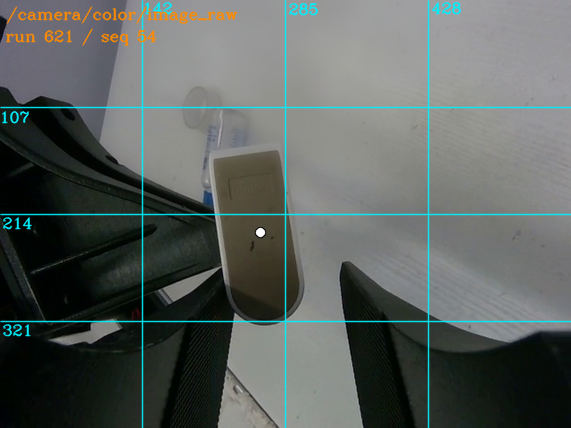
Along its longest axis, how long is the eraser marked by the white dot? 64 millimetres
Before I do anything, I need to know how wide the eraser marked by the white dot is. 26 millimetres
